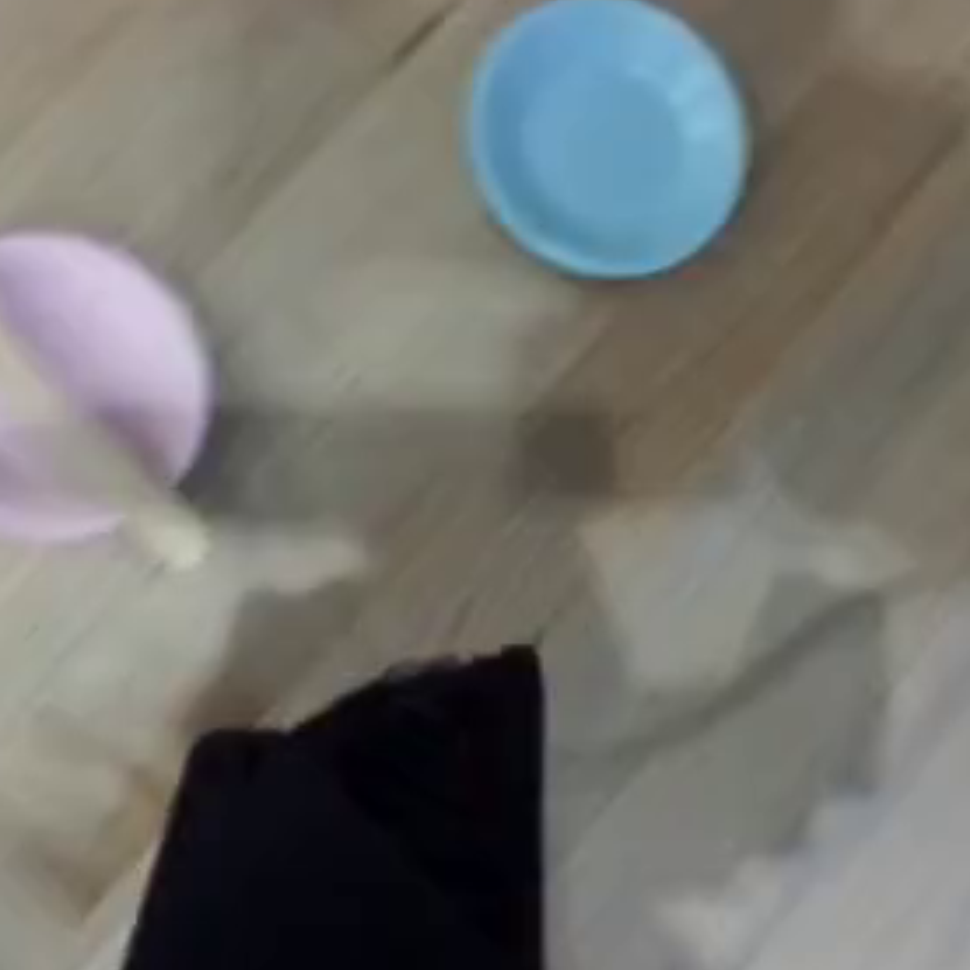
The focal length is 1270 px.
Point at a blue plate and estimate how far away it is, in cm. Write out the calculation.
Location: (607, 138)
Opposite edges: (467, 134), (747, 134)
Size in pixels = 747 - 467 = 280 px
Real size ≈ 8.0 cm
Depth = focal length · real size / size in pixels = 1270 · 8.0 / 280 = 36.3 cm
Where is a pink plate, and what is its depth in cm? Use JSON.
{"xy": [92, 313], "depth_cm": 32.9}
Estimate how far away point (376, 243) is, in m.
0.35
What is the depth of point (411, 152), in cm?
35.4
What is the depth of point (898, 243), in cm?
38.4
